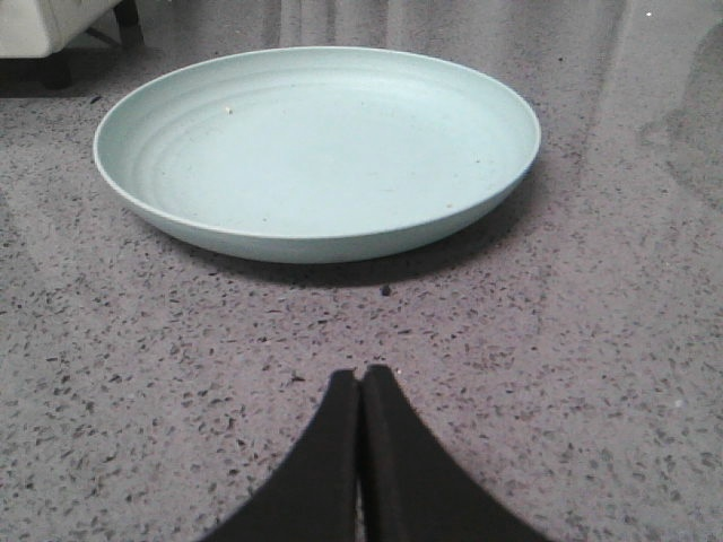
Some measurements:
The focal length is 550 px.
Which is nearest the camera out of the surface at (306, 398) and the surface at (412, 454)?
The surface at (412, 454) is nearer the lens.
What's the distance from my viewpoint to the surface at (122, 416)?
Roughly 16.0 cm.
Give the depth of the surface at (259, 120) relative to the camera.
31.3 cm or so.
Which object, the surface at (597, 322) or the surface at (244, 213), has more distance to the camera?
My answer is the surface at (244, 213).
